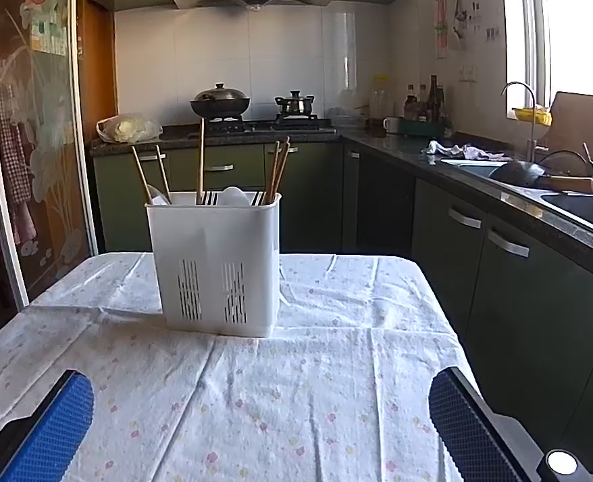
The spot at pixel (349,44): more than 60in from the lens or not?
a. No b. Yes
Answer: b. Yes
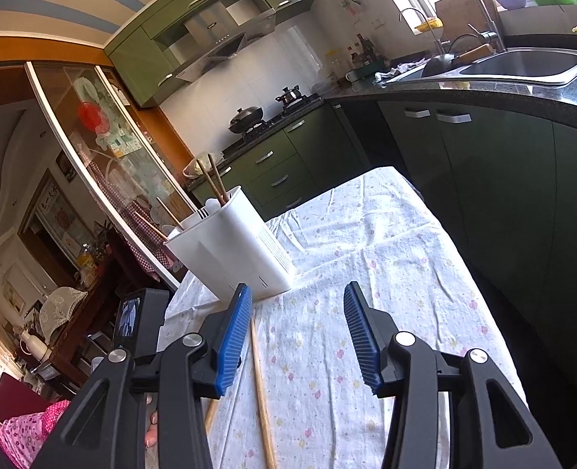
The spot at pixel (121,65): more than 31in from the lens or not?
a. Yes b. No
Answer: a. Yes
